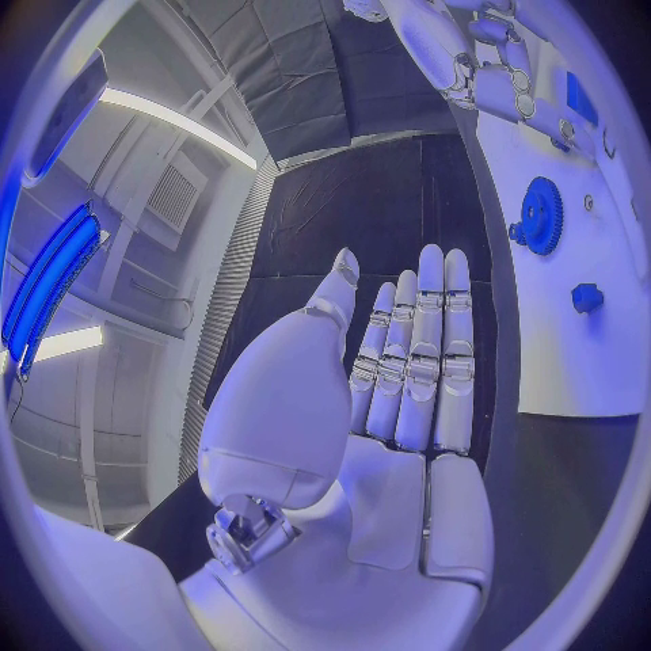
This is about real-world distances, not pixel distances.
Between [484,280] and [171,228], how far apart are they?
8.500 feet

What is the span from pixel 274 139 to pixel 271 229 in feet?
1.796

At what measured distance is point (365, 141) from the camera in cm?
96.3

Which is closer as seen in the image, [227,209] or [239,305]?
[239,305]

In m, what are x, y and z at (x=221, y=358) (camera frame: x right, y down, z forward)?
(-0.660, 0.157, 1.032)

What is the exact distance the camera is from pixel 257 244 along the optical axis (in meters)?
1.194

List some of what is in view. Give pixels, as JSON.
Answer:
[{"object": "small blue block", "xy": [586, 297]}]

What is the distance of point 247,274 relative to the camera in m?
1.270

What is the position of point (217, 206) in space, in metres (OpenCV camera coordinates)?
(-1.265, -1.103, 1.733)

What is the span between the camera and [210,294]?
146.3cm

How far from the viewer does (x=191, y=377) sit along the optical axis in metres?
1.337

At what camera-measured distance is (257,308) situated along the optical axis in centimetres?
104.1

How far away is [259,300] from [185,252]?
1.399m

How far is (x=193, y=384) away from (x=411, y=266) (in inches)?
67.55

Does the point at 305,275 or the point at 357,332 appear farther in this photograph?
the point at 305,275

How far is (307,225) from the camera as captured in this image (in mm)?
1000

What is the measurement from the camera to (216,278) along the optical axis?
58.40 inches

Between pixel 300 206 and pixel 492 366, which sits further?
pixel 300 206
